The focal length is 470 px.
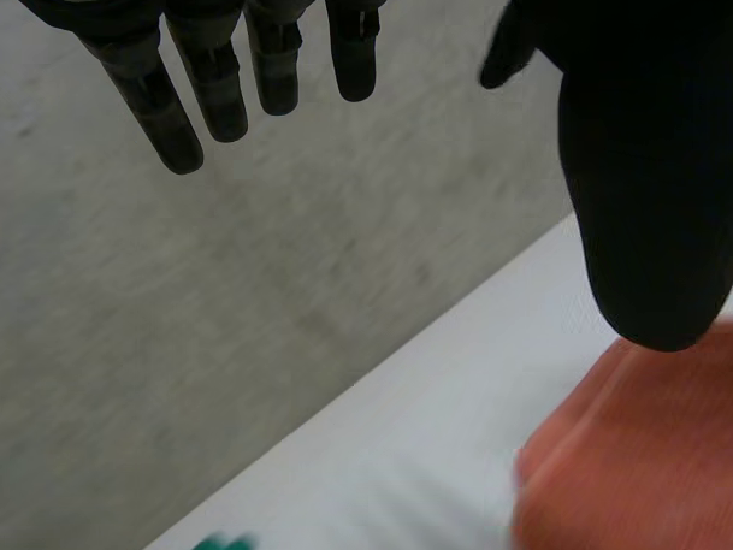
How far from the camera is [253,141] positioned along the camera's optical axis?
64.5 centimetres

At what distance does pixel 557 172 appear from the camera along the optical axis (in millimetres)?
835

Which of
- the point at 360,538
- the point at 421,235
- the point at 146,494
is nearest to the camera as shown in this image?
the point at 360,538

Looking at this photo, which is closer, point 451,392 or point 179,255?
point 451,392

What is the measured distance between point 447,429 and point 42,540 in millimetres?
486

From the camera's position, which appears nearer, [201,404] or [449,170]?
[201,404]

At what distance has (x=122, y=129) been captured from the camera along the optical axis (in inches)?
23.10

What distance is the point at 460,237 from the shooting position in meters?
0.76

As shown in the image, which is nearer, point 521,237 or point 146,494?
point 146,494

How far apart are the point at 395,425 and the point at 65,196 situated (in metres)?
0.47

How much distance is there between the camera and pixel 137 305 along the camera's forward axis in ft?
1.91

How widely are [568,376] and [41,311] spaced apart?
56.9 centimetres

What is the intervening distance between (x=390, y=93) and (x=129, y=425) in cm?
58.5

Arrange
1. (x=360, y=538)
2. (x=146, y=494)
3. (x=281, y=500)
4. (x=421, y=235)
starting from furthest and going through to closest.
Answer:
1. (x=421, y=235)
2. (x=146, y=494)
3. (x=281, y=500)
4. (x=360, y=538)

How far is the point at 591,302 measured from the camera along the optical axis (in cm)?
48.1

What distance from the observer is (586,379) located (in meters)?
0.30

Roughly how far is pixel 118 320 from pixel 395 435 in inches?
14.30

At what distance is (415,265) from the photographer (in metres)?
0.72

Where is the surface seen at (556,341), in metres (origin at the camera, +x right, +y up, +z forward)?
(0.183, -0.064, 0.451)

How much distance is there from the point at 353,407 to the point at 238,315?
0.630 feet

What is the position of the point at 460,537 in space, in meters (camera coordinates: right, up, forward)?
(0.060, -0.168, 0.298)

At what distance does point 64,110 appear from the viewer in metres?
0.56

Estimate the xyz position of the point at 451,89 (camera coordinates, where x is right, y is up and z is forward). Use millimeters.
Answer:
(138, 299, 763)
